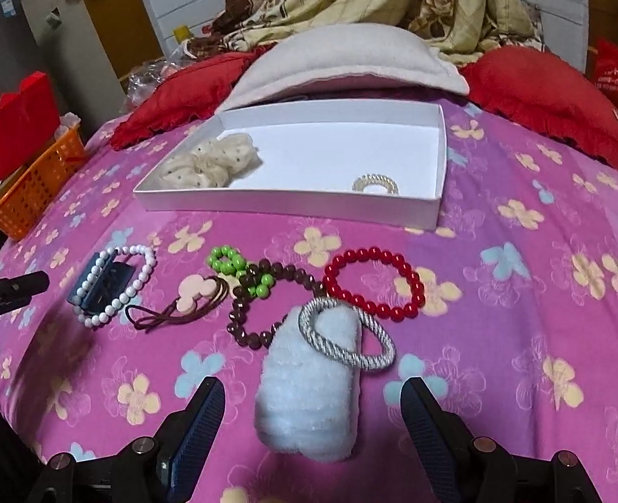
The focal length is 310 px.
Estimate the camera's range to point (x=444, y=232). (in centimetres) Just the number.
23.1
Give the depth of point (x=536, y=164) relative to the camera. (in centimetres) Just the number.
28.0
Find the depth of point (x=198, y=411). (in centimetres) Just the number.
8.2
Who is nearer to the camera, point (x=296, y=268) or point (x=123, y=85)?
point (x=296, y=268)
how far away is point (x=439, y=238) from the camera in this shot
(in centimetres) Just the number.
22.7
